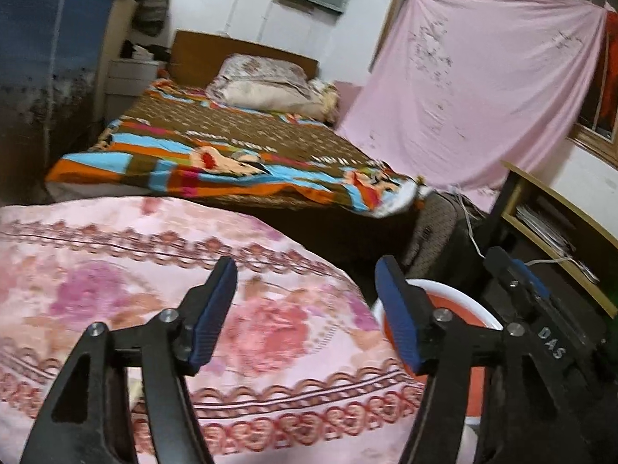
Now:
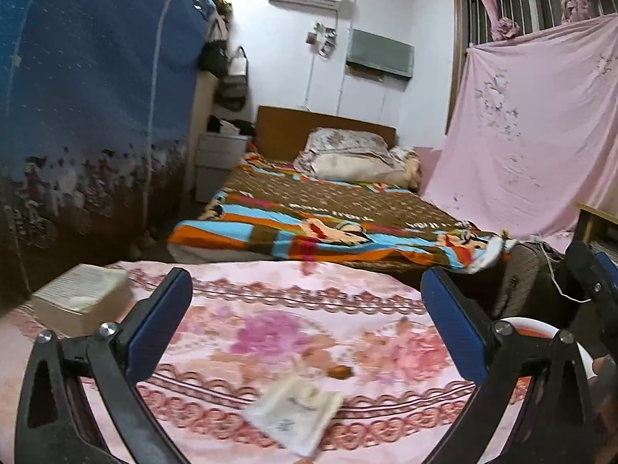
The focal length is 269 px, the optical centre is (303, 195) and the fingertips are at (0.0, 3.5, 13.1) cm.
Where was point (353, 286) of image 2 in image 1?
[199, 230]
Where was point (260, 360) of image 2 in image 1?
[66, 326]
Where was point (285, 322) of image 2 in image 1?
[107, 276]
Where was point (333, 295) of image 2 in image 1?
[169, 241]
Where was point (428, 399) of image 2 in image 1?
[266, 403]
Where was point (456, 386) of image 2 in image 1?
[310, 388]
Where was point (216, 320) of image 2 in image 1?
[42, 272]
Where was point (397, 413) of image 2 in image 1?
[219, 417]
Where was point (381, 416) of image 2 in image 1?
[198, 419]
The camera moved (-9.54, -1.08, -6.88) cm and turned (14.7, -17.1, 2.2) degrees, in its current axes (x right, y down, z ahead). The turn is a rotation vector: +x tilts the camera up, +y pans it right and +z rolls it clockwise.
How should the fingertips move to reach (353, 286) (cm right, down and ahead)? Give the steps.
In image 1: (199, 230)
Lens distortion: too large to triangulate
Depth ~ 34.8 cm
Right of the camera ~ 6.8 cm
Down from the camera ~ 12.4 cm
Offset = (right, down, depth) - fingertips = (6.8, 12.4, 34.8) - (0.0, 3.5, 13.1) = (6.8, 8.9, 21.7) cm
Between the fingers? no
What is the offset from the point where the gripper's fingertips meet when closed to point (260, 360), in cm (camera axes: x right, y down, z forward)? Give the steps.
In image 1: (66, 326)
Lens distortion: too large to triangulate
Depth ~ 21.0 cm
Right of the camera ~ -4.0 cm
Down from the camera ~ 15.1 cm
Offset = (right, down, depth) - fingertips = (-4.0, 15.1, 21.0) - (0.0, 3.5, 13.1) = (-4.0, 11.6, 7.9) cm
Between the fingers? no
